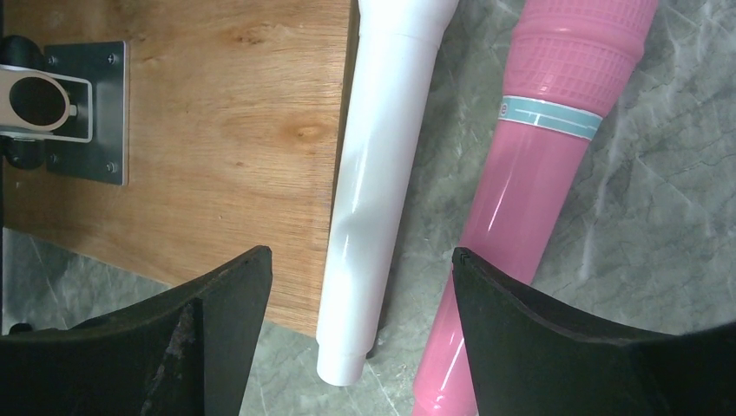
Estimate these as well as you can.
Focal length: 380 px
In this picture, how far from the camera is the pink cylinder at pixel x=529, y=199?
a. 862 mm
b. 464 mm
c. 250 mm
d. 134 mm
d.
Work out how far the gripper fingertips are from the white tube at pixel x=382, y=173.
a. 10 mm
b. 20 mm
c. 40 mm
c.
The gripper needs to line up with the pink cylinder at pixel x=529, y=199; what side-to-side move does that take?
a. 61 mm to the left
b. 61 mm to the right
b.
